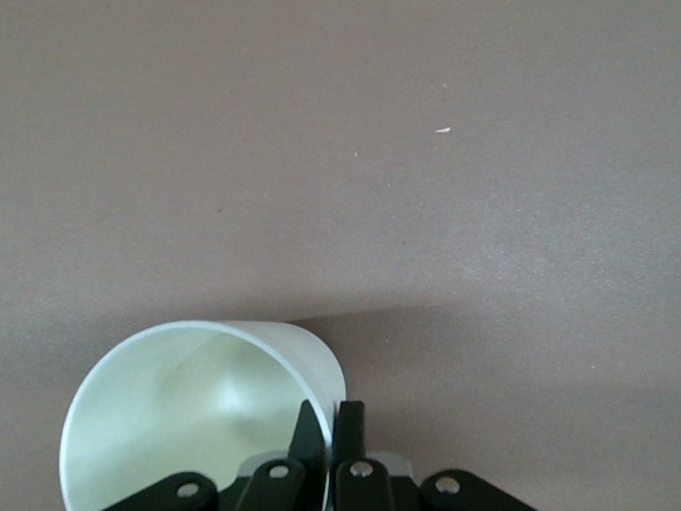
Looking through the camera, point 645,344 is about 8 in away.
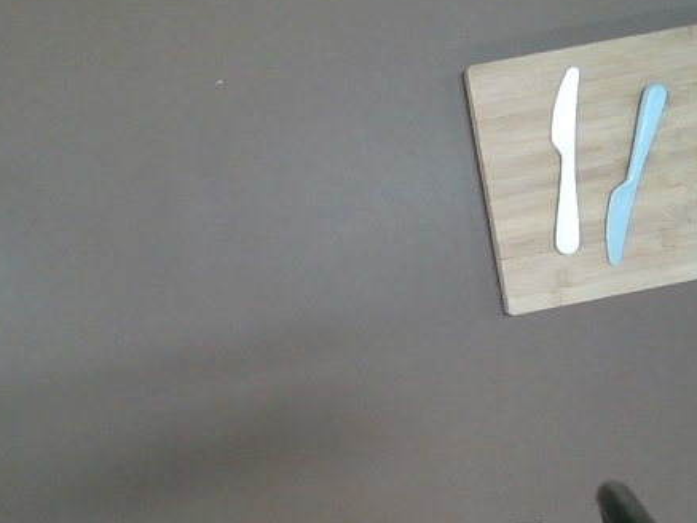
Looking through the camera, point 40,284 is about 24 in away.
